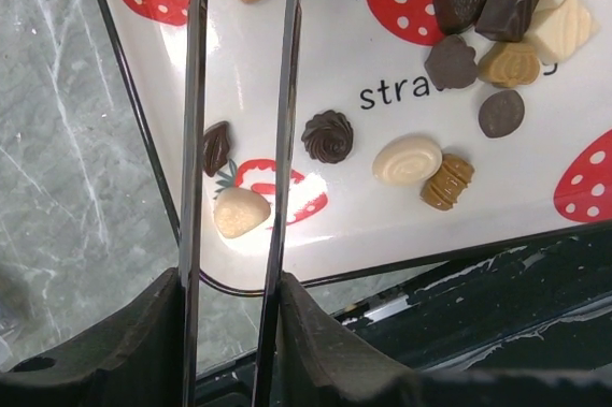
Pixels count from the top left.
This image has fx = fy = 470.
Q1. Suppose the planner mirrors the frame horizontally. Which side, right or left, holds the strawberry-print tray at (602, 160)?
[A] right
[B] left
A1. [B]

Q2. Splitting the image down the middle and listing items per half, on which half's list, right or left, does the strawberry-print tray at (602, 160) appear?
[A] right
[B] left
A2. [A]

